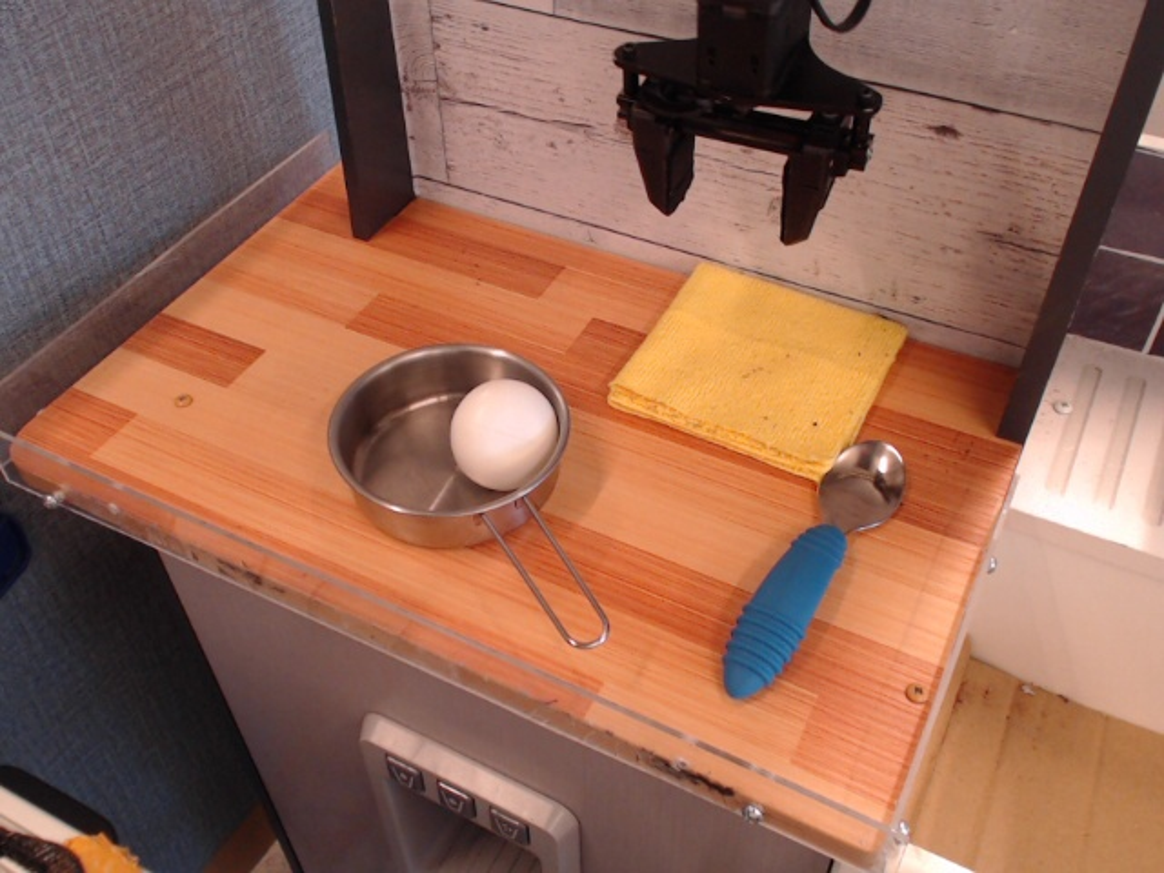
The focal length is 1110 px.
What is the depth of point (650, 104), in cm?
43.5
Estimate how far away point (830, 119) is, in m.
0.414
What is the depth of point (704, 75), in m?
0.411
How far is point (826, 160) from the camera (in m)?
0.412
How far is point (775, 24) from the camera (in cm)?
38.8
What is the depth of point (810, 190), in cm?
42.4
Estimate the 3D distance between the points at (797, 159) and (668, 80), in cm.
5.8
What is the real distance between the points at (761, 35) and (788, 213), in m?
0.076
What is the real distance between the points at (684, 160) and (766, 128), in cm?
5.1
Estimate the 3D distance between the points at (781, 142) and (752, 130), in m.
0.012
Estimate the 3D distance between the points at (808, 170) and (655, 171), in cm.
6.7
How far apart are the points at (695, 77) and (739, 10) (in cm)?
4.0
